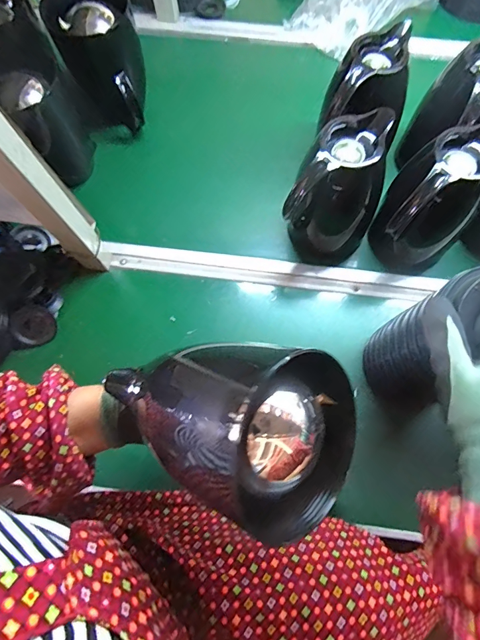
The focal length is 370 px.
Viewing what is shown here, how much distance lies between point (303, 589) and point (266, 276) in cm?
40.6

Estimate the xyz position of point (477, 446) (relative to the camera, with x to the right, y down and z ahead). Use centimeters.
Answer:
(16.4, 8.7, 25.5)

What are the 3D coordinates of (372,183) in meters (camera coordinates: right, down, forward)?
(0.176, -0.181, 0.485)

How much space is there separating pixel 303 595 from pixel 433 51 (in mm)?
979

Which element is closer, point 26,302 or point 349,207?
point 349,207

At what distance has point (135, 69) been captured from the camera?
64.2 cm

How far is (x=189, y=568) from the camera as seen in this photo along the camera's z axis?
0.37 metres

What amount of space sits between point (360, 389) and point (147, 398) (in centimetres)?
33.4

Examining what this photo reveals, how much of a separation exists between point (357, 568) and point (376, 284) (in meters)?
0.39

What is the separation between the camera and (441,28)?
0.82m

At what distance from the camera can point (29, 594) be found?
0.22m

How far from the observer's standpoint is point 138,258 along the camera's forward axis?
0.63 m

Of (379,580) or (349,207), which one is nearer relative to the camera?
(379,580)

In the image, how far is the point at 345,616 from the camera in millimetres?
360

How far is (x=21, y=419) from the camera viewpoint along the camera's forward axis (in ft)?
1.16

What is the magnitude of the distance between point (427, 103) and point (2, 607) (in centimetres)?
72.7

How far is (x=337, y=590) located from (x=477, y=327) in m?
0.28

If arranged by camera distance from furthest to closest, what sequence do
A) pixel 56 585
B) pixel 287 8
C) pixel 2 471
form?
1. pixel 287 8
2. pixel 2 471
3. pixel 56 585

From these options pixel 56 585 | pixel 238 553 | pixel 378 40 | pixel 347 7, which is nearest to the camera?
pixel 56 585

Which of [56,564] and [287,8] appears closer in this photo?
[56,564]

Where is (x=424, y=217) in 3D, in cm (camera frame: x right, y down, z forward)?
(25.2, -14.0, 49.8)

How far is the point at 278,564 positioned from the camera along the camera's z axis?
1.281ft

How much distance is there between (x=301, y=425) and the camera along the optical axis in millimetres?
292
